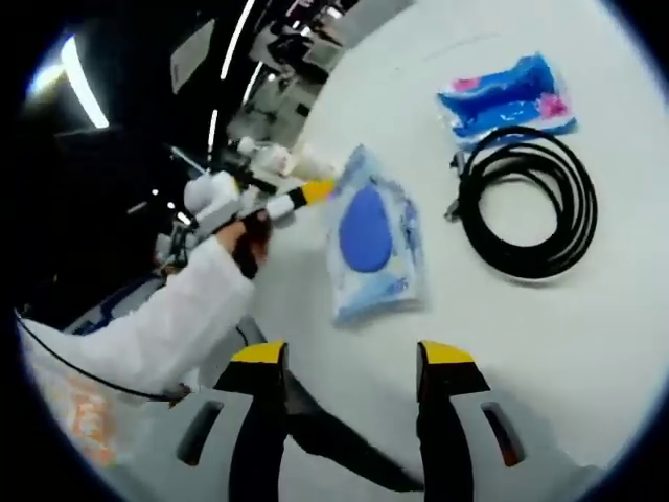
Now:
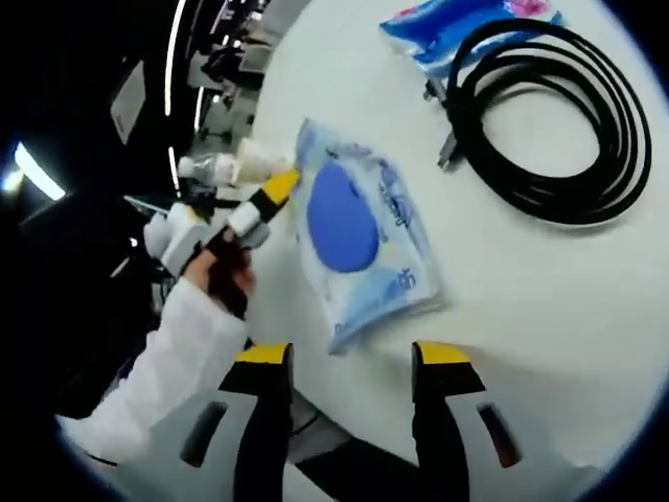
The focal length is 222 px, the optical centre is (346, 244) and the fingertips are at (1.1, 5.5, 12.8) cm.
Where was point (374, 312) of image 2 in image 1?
[372, 301]
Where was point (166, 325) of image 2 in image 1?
[191, 273]
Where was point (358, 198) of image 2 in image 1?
[384, 220]
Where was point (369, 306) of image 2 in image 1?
[370, 298]
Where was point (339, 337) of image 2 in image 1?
[341, 315]
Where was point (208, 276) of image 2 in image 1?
[235, 243]
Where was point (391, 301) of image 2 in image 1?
[387, 297]
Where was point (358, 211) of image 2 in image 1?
[381, 230]
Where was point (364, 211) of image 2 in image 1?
[385, 231]
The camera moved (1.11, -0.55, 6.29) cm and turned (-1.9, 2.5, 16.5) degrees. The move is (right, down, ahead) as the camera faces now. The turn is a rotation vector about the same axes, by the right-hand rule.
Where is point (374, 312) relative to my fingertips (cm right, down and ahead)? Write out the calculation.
Match in image 1: (372, 301)
Lens distortion: small
Corrected for the turn = (372, 301) rotated by (1.9, -2.5, -16.5) degrees = (376, 285)
Shift in y = 285 - 312 = -27 px
Pixels from centre = 285 - 244 = 41 px
Depth = (focal length · move down - pixels from centre · move ahead) / shift = (222 · (-0.55) - 41 · 6.29) / (-27) = (-122.1 - 257.89) / (-27) = -379.99 / (-27) = 14.1 cm
Right of the camera ≈ 1.9 cm
Down from the camera ≈ 4.5 cm
From the fingertips = (right, down, depth) - fingertips = (1.9, 4.5, 14.1) - (1.1, 5.5, 12.8) = (0.8, -1.0, 1.3) cm
Is that point where the fingertips would close? maybe
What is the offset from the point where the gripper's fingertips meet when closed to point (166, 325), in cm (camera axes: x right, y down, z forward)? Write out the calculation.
Match in image 1: (191, 273)
Lens distortion: too large to triangulate
Estimated depth ≈ 15.0 cm
Right of the camera ≈ -17.4 cm
Down from the camera ≈ 7.9 cm
From the fingertips = (right, down, depth) - fingertips = (-17.4, 7.9, 15.0) - (1.1, 5.5, 12.8) = (-18.5, 2.4, 2.2) cm
Is that point where the fingertips would close? no
